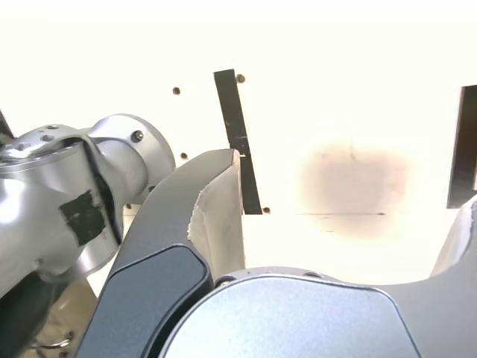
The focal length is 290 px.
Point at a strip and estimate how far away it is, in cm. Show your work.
Pixel: (238, 135)
Endpoints: (224, 70), (255, 214)
Span in the image = sqrt((255 - 224)^2 + (214 - 70)^2) = 147 px
Actual span ≈ 14.9 cm
Depth = focal length * actual span / span in the image = 290 * 14.9 / 147 = 29.4 cm
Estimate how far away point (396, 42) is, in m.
0.21
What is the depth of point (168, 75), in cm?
27.2
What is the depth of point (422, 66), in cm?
21.5
